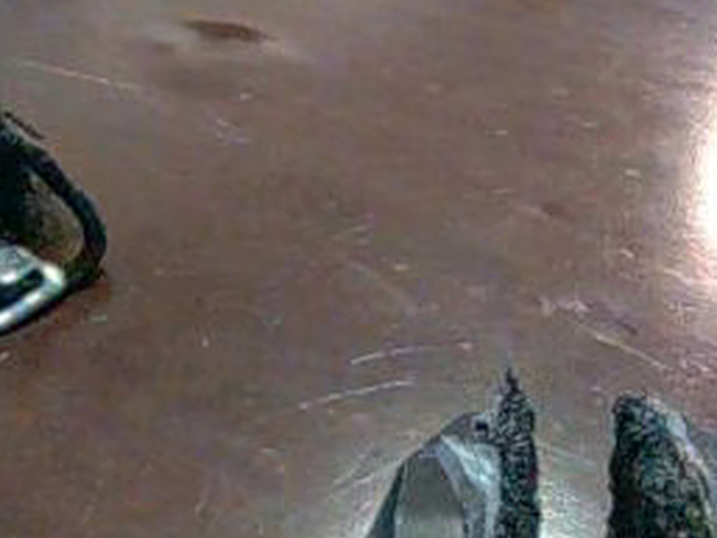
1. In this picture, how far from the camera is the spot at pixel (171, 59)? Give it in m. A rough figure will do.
0.29 meters
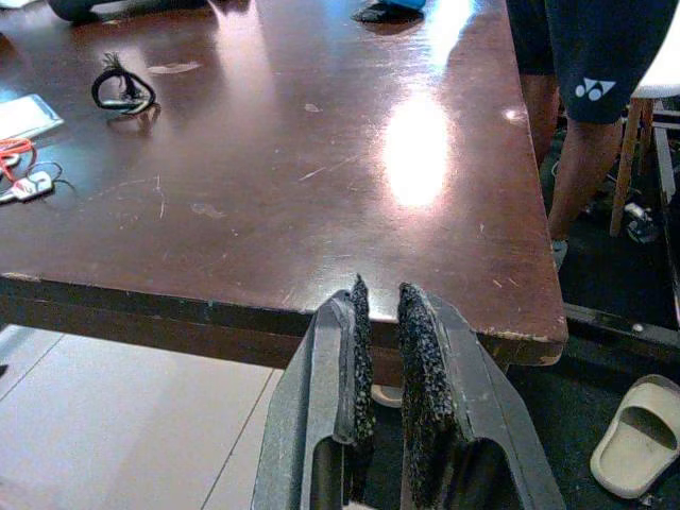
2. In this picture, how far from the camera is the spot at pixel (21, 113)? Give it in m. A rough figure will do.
0.34 meters
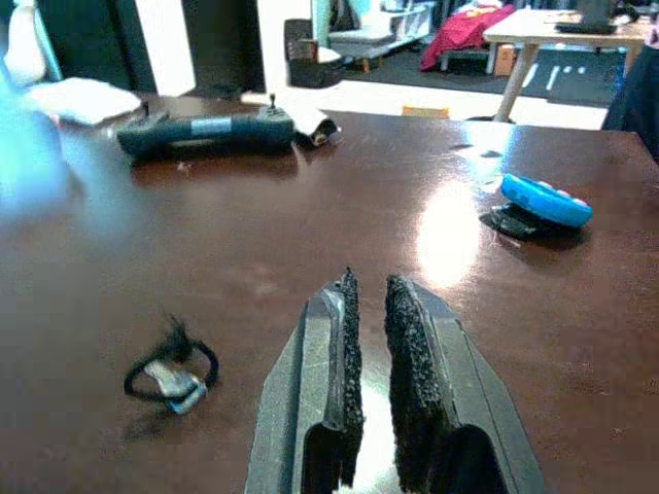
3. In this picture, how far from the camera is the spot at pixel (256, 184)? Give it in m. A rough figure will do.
0.44 meters
